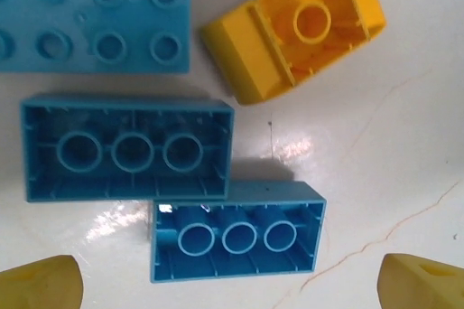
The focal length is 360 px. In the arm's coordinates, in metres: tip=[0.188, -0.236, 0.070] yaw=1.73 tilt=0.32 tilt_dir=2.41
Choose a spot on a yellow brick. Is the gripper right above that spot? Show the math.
Yellow brick: at (295, 20)
Going straight down, the gripper lands at: (204, 218)
Gap right in the image ≈ 0.031 m
Gap up in the image ≈ 0.067 m
Image right, in the arm's axes = (cos(yaw), sin(yaw)) = (cos(1.73), sin(1.73)) = (-0.159, 0.987)
Image up, in the arm's axes = (-sin(yaw), cos(yaw)) = (-0.987, -0.159)
Move = gap right * image right + gap up * image up = 0.031 * (-0.159, 0.987) + 0.067 * (-0.987, -0.159) = (-0.071, 0.020) m
Target = tip + move = (0.188, -0.236) + (-0.071, 0.020) = (0.117, -0.216) m
Distance to move = sqrt((-0.071)^2 + 0.020^2) = 0.074 m
Lined up (within 0.02 m)? 0.074 >= 0.02, so no
